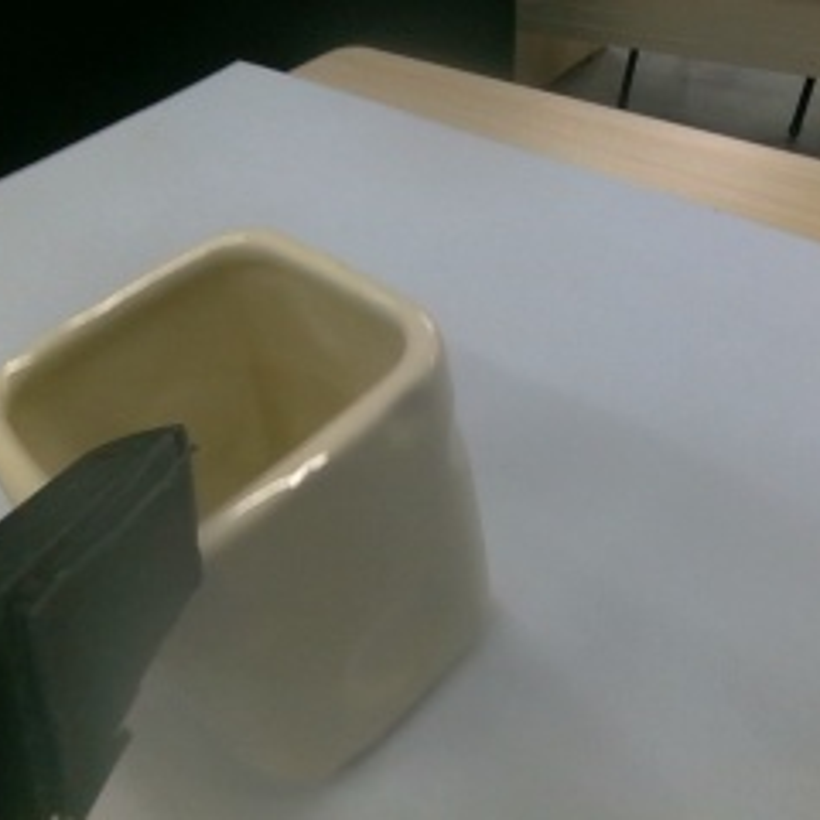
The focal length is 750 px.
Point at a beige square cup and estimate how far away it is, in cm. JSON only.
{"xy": [251, 346], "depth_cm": 19.9}
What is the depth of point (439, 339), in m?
0.146
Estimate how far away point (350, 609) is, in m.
0.152
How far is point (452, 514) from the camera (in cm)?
16.4
